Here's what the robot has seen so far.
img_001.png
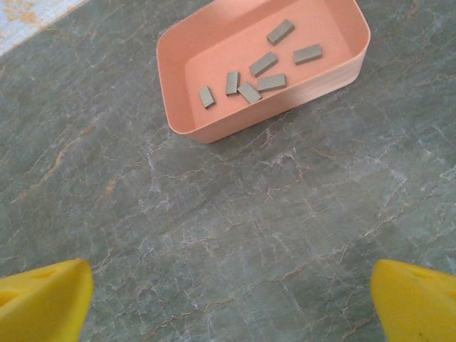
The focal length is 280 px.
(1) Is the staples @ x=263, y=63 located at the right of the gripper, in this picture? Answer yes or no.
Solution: Yes
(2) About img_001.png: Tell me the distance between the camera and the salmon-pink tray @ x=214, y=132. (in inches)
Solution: Approximately 10 inches
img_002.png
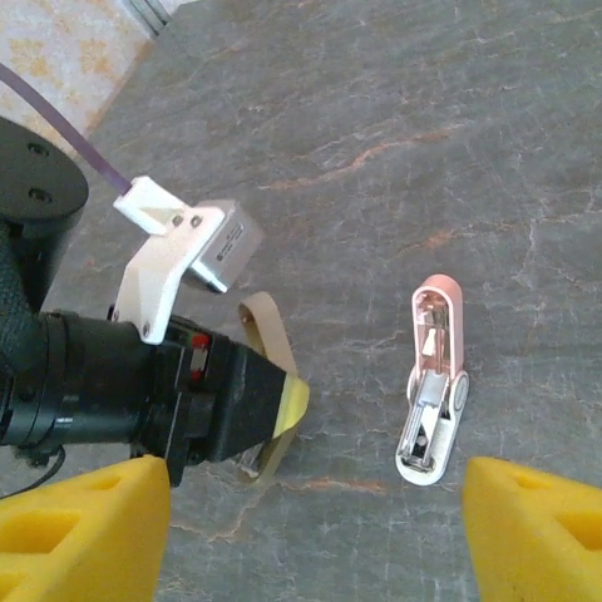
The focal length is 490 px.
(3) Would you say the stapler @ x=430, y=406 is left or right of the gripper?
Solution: Right
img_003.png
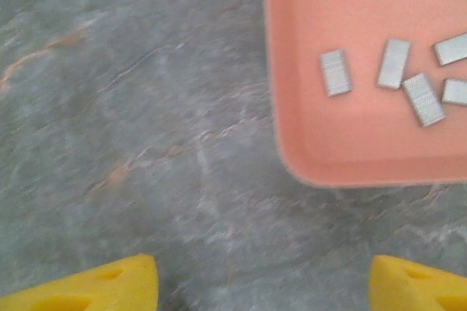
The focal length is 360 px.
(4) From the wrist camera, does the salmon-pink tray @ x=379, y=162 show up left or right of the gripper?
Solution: Right
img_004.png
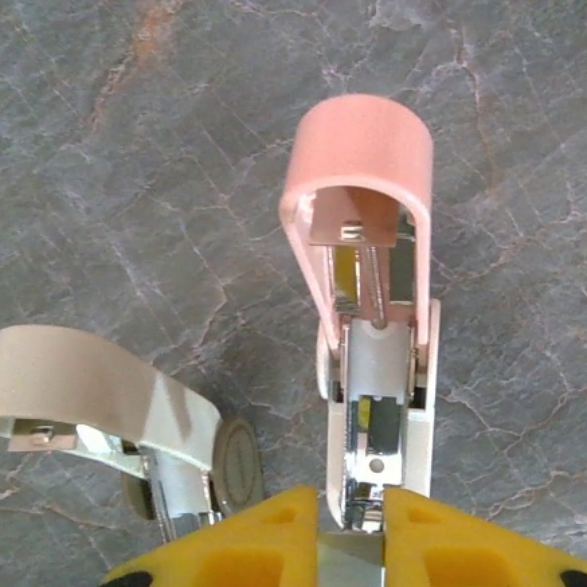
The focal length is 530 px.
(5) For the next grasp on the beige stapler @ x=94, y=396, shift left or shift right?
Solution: Left
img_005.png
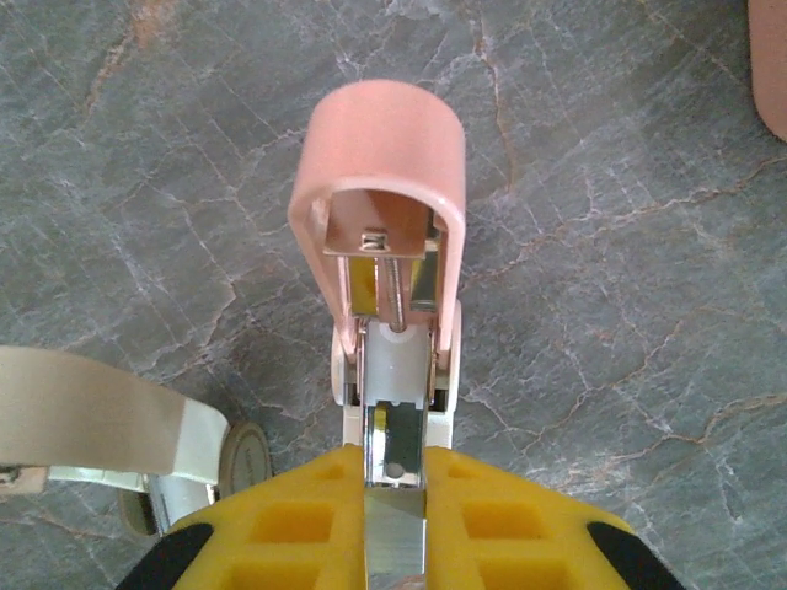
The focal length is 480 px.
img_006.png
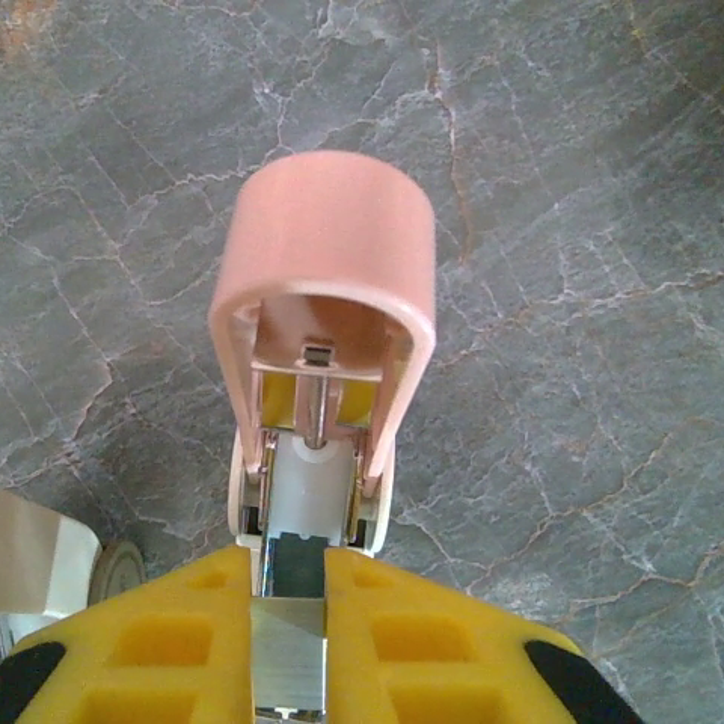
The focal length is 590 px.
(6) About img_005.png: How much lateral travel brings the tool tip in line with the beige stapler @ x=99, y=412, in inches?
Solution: Left: 2 inches
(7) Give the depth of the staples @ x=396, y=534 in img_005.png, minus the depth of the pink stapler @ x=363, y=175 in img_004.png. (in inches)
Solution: 1 inch
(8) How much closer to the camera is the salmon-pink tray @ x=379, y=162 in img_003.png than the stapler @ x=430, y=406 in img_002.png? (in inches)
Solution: 3 inches
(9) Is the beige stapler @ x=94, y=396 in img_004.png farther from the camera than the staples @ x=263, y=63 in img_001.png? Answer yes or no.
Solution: No
